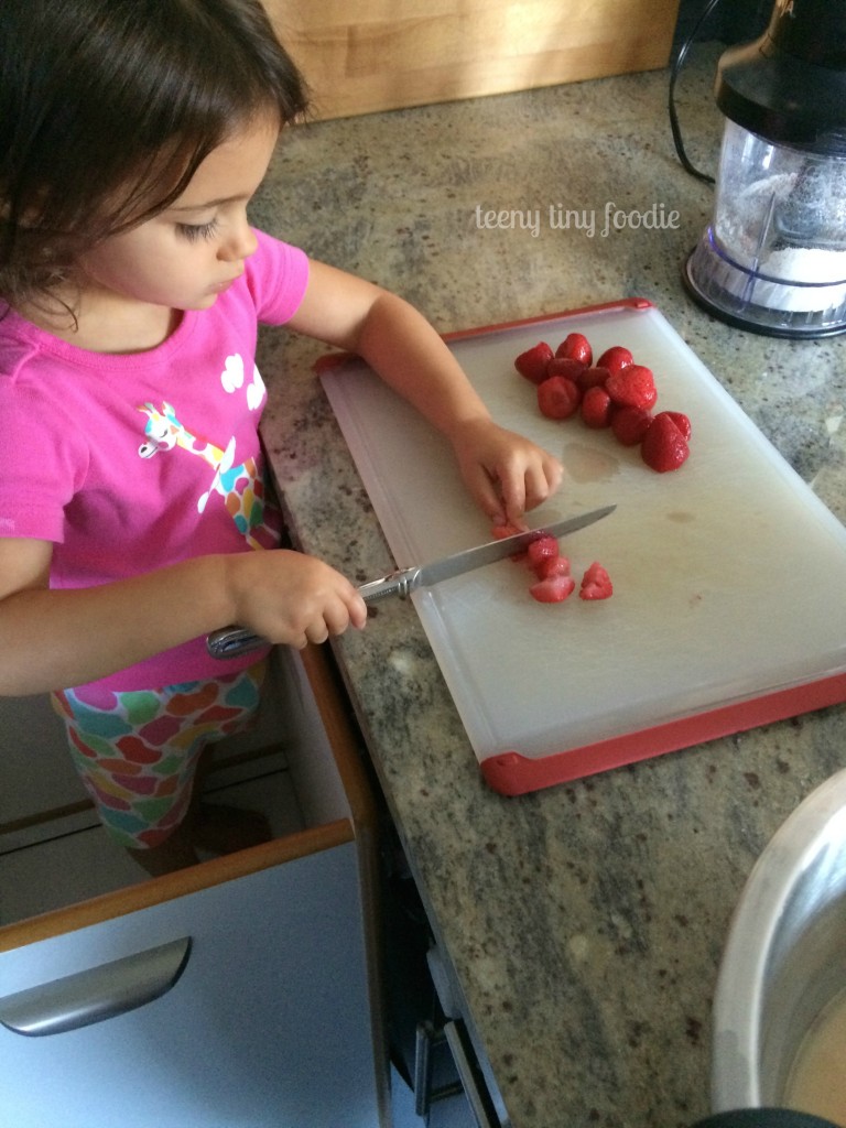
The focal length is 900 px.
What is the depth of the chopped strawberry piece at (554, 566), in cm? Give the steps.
Endpoints: (534, 570), (569, 564)
True span ≈ 2.5 cm
Span in the image = √((569 - 534)² + (570 - 564)²) = 36 px
Distance from the camera = focal length · true span / span in the image = 900 · 2.5 / 36 = 62.5 cm
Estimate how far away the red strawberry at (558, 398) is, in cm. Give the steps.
Endpoints: (558, 376), (558, 421)
True span ≈ 3.8 cm
Span in the image = 421 - 376 = 45 px
Distance from the camera = focal length · true span / span in the image = 900 · 3.8 / 45 = 76.0 cm
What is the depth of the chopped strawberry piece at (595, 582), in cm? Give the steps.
Endpoints: (595, 562), (595, 601)
True span ≈ 2.7 cm
Span in the image = 601 - 562 = 39 px
Distance from the camera = focal length · true span / span in the image = 900 · 2.7 / 39 = 62.3 cm
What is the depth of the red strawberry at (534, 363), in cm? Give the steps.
Endpoints: (519, 374), (552, 350)
True span ≈ 3.6 cm
Span in the image = √((552 - 519)² + (374 - 350)²) = 41 px
Distance from the camera = focal length · true span / span in the image = 900 · 3.6 / 41 = 79.0 cm
